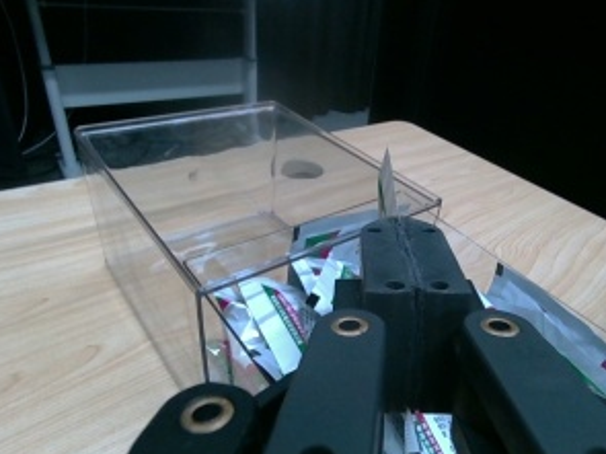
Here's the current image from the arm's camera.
Depth to the point at (350, 95), please.
96 in or so.

Compute the depth of the point at (68, 376) in camera coordinates.
The camera is 11 in from the point at (68, 376).

Which would the camera see as farther away: the point at (237, 270) or the point at (68, 305)?
the point at (68, 305)

Q: distance between the point at (237, 270) and the point at (130, 354)?
5 in or so.

How far away does the point at (105, 171) sit from the point where this was shot?
Close to 10 in.

Judge whether the point at (95, 48) lies more than 50 in away from the camera. Return a boolean.
True

